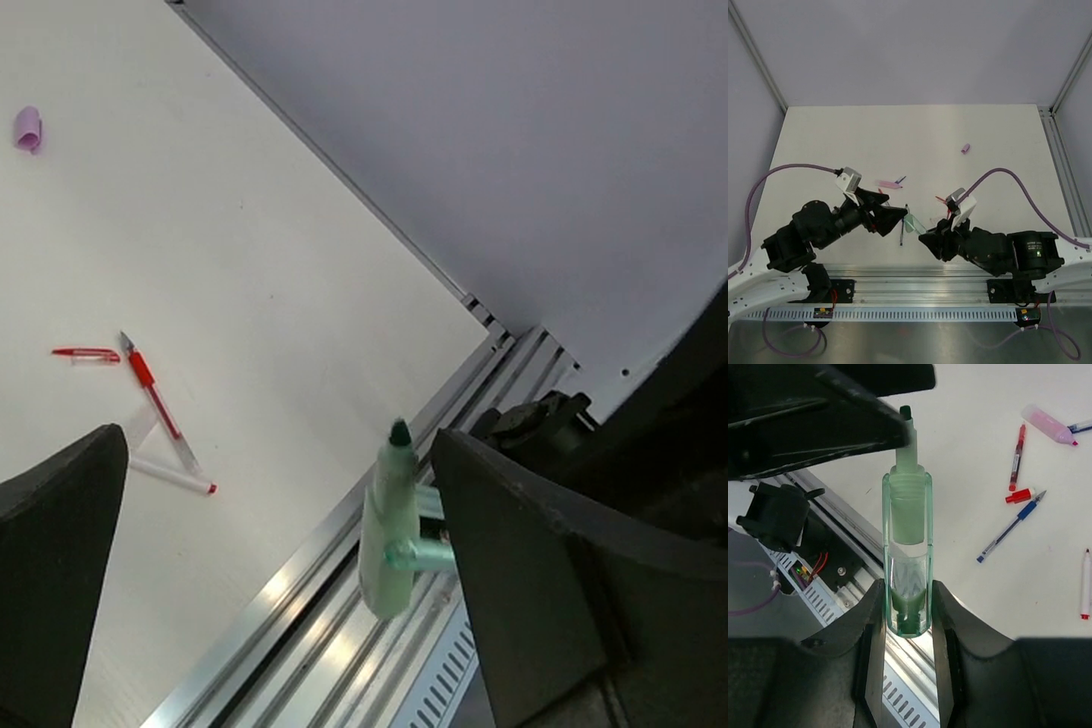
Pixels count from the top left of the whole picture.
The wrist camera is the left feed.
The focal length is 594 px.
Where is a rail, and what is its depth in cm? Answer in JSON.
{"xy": [291, 607], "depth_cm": 43.8}
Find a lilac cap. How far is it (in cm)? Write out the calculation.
Location: (29, 131)
Opposite edges: (28, 106), (28, 152)
Apparent size = 152 - 106 = 46 px
True size: about 4.3 cm
Depth = focal length * true size / apparent size = 594 * 4.3 / 46 = 55.5 cm
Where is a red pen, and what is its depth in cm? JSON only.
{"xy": [158, 404], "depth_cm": 47.1}
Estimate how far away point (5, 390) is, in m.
0.424
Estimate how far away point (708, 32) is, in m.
0.561
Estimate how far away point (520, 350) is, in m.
0.747
